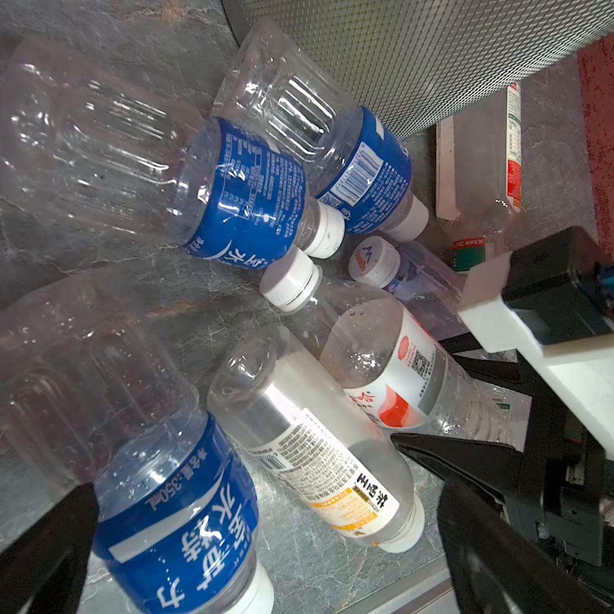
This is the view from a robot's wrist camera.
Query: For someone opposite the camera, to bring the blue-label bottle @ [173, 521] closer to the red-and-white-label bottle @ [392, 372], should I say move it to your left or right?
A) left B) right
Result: A
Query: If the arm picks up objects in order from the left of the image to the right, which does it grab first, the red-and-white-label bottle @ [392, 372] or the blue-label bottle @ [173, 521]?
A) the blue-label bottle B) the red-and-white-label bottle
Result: A
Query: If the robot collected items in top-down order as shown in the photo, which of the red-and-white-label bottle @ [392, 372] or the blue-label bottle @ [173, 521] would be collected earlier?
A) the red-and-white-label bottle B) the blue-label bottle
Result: A
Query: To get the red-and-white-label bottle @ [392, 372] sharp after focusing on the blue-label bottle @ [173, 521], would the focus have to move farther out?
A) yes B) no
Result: A
